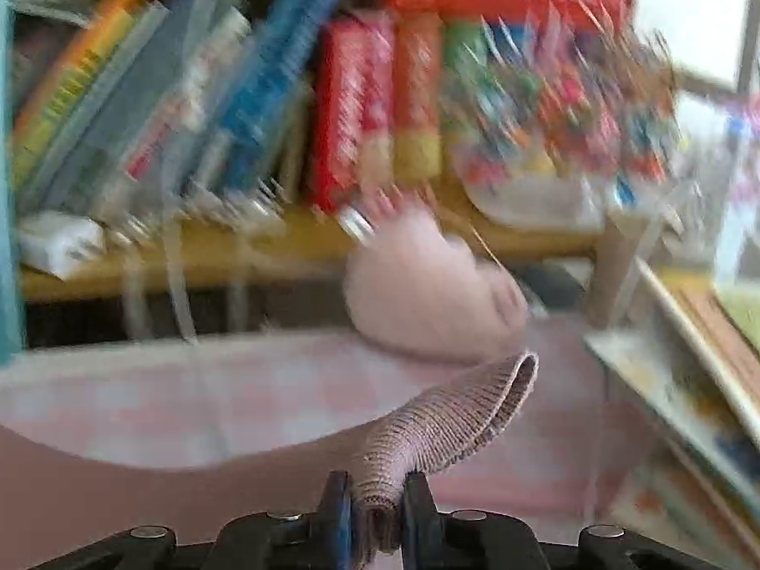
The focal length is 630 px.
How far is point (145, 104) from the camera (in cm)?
38.2
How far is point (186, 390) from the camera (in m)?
0.333
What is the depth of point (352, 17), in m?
0.383
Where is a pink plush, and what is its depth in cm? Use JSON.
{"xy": [417, 290], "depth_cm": 34.5}
